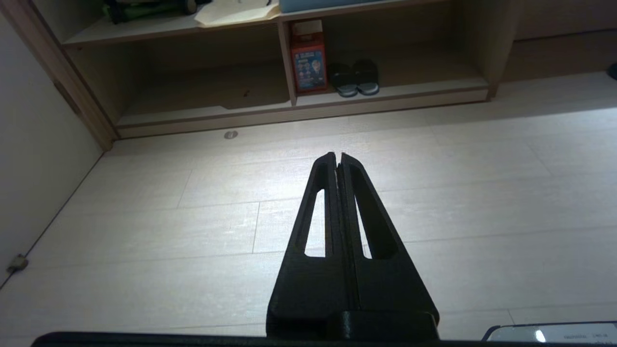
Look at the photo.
The spot at <90, 68> has a depth from the camera of 1.245 meters.
The spot at <173, 20> sits 1.164 meters from the camera.
The spot at <389, 80> is at a depth of 1.365 meters.
Measured in 3D, the distance from the spot at <389, 80> to the spot at <90, 68> is 1.230 meters.
Of the spot at <496, 278> and the spot at <39, 22>, the more remote from the camera is the spot at <39, 22>.
Relative to the camera, the spot at <279, 160> sits at a depth of 1.174 meters.
The camera sees the spot at <456, 115> at a depth of 1.253 meters.
From the spot at <456, 115> to the spot at <39, 22> it is 1.544 meters.
